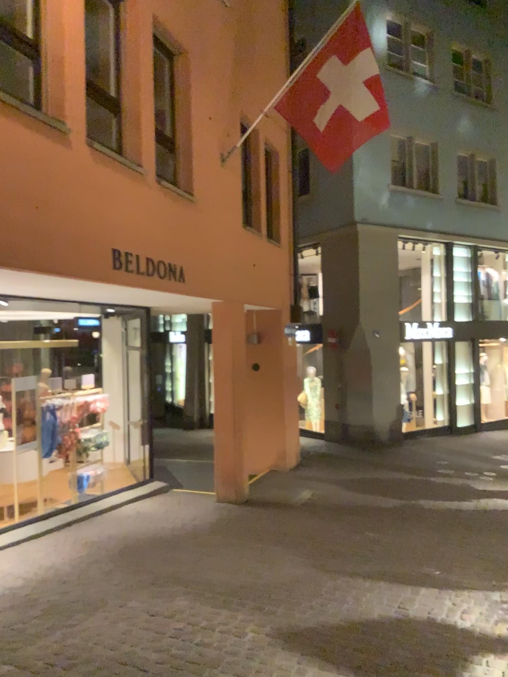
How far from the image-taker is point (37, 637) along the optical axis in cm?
335

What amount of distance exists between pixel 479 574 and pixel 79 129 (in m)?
4.68

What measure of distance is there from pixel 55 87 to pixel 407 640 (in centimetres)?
444

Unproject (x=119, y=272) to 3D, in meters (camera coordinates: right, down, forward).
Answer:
(-1.10, -0.48, 4.66)

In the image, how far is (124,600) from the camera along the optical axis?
3912 millimetres

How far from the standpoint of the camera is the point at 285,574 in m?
4.47

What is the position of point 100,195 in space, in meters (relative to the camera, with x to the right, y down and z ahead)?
(-1.22, -1.09, 4.55)

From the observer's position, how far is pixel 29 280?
4.03 m

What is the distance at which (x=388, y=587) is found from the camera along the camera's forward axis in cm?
428

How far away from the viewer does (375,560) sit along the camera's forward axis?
478 cm

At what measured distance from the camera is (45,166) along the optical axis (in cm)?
393

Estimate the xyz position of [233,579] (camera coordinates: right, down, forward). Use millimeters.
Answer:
(-153, 1896, 4336)

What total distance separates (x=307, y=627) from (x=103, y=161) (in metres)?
3.76

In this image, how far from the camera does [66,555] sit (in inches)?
188

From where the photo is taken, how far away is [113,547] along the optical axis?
16.3 feet
